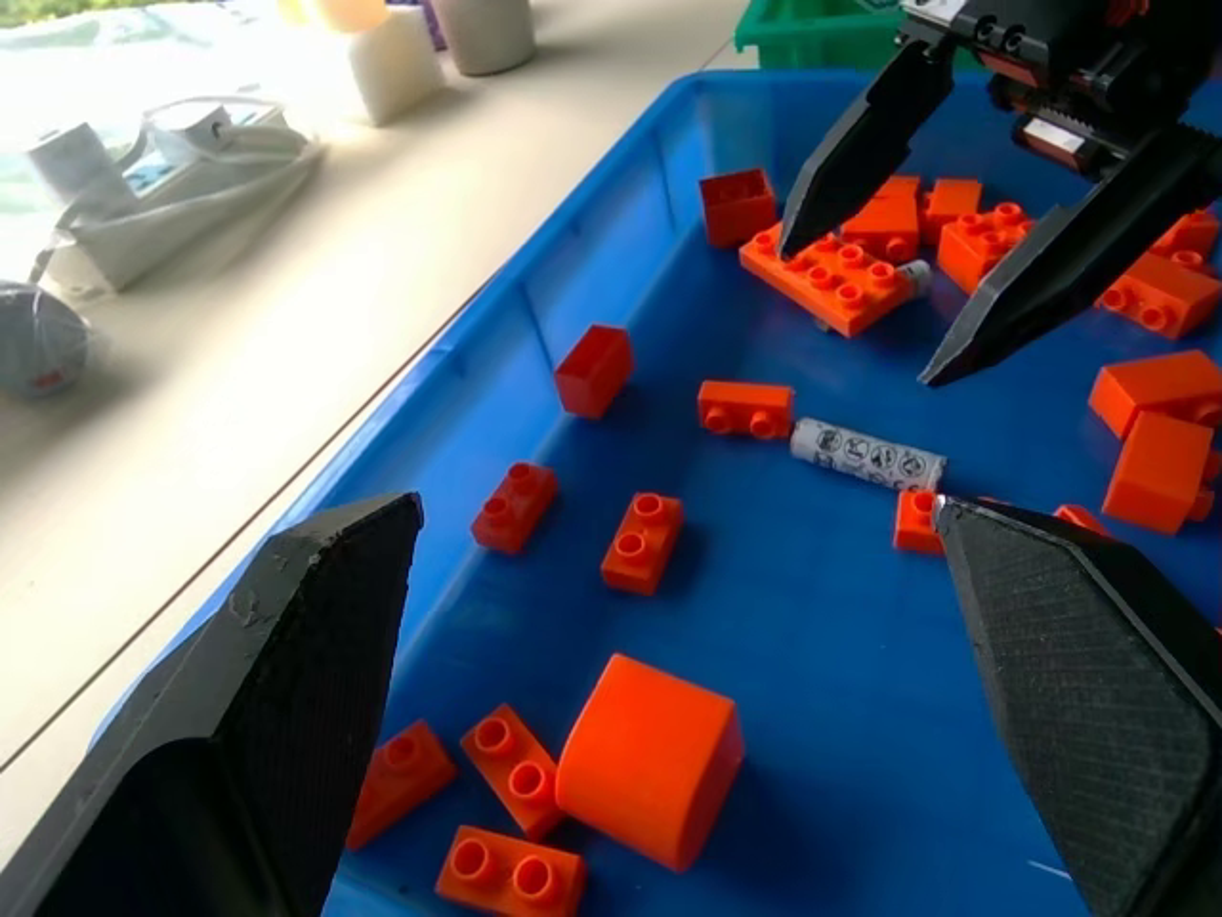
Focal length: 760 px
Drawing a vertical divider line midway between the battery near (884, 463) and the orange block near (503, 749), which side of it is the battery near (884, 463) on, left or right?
right

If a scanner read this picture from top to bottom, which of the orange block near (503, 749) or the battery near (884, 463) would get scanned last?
the orange block

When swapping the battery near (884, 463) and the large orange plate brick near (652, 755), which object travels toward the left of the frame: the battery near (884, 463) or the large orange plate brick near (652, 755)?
the battery

